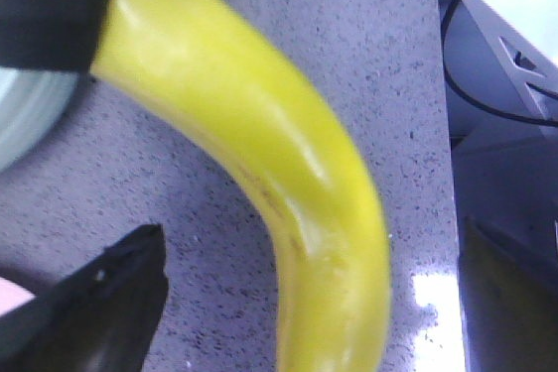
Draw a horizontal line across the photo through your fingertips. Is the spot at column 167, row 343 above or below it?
In the photo, the spot at column 167, row 343 is below the fingertips.
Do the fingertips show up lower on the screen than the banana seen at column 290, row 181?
Yes.
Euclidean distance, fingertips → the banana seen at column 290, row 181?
The gap is 3.4 centimeters.
